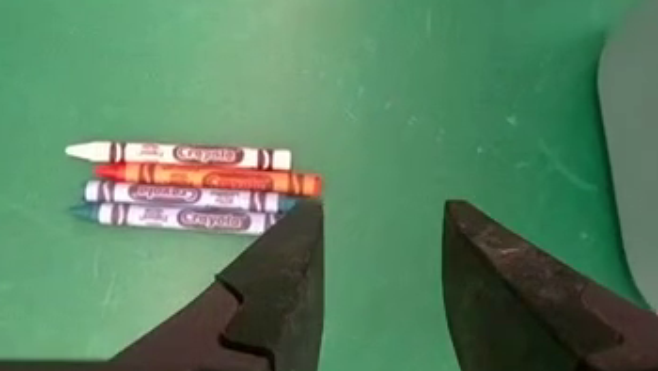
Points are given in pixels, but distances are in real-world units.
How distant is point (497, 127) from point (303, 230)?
0.199 metres

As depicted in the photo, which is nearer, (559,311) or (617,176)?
(559,311)

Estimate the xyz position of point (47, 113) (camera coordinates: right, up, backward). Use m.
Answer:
(-0.120, 0.031, -0.261)

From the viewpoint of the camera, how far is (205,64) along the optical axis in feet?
0.893

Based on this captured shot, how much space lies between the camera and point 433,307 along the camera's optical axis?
0.250 metres

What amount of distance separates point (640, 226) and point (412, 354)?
10.1 cm

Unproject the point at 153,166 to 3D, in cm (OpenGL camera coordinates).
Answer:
(-7.2, 0.8, -25.1)

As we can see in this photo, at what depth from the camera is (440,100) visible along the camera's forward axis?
10.80 inches

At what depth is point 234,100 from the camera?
0.268m

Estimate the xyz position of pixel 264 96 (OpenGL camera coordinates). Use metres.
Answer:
(-0.029, 0.039, -0.270)

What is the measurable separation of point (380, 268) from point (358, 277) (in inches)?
0.40

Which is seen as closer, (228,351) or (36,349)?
(228,351)

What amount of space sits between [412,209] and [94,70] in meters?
0.151

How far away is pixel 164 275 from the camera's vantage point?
24.7 centimetres

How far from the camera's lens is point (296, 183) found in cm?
25.4

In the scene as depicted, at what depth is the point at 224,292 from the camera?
7.3 centimetres

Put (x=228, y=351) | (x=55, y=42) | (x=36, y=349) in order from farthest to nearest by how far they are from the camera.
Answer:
(x=55, y=42) > (x=36, y=349) > (x=228, y=351)

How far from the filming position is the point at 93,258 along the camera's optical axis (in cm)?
24.7

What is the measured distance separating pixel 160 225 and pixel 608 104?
0.641 feet

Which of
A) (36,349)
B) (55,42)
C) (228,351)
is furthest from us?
(55,42)

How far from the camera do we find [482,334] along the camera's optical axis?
0.087 m

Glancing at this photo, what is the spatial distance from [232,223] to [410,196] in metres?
0.075
